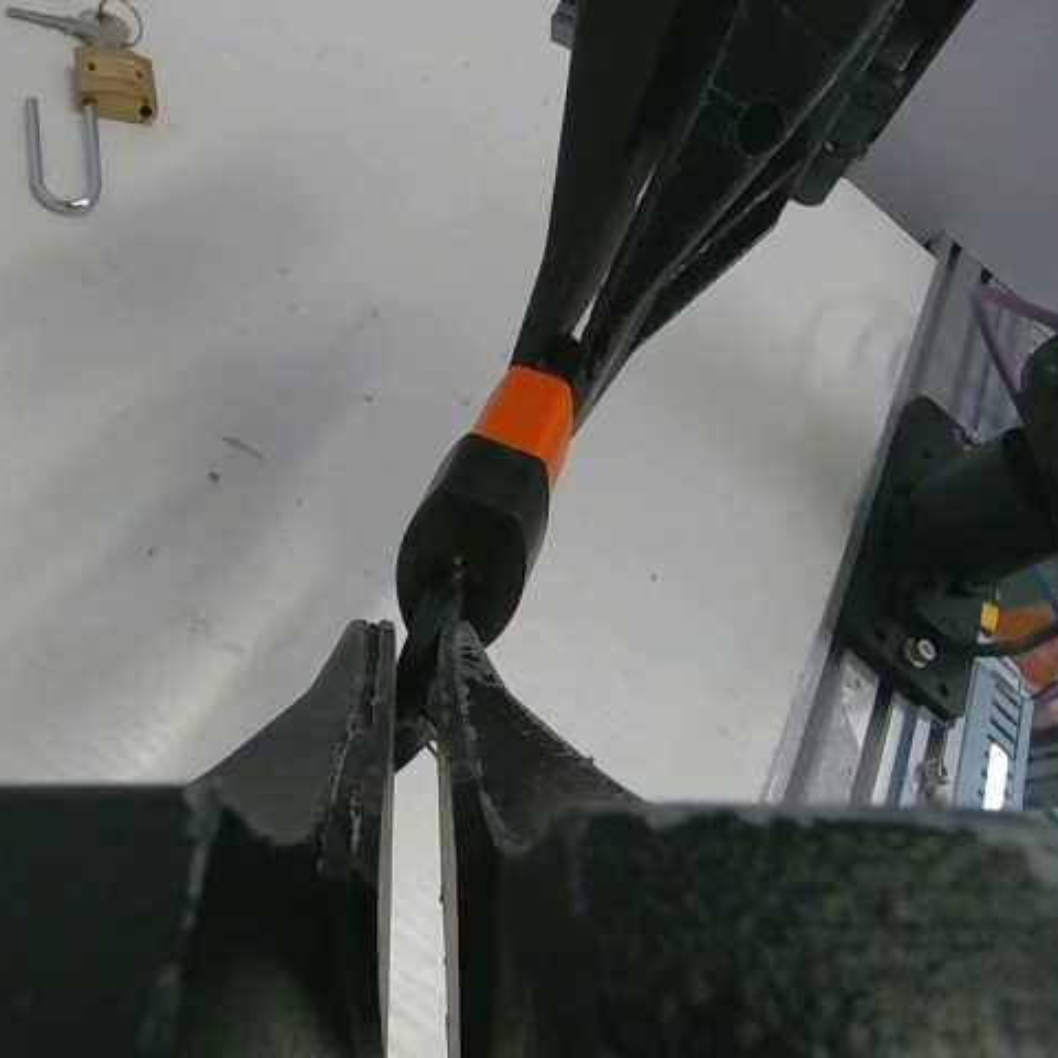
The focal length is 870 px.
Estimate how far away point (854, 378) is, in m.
0.484
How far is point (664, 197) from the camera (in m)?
0.161
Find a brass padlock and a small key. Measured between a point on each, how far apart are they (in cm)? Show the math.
Brass padlock: at (115, 78), depth: about 33.4 cm
Small key: at (111, 31), depth: about 35.4 cm
Difference across the image: about 3.1 cm
Depth difference = 35.4 - 33.4 = 2.0 cm
Total distance = sqrt(difference across the image^2 + depth difference^2) = sqrt(3.1^2 + 2.0^2) = 3.7 cm
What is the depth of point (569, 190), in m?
0.169
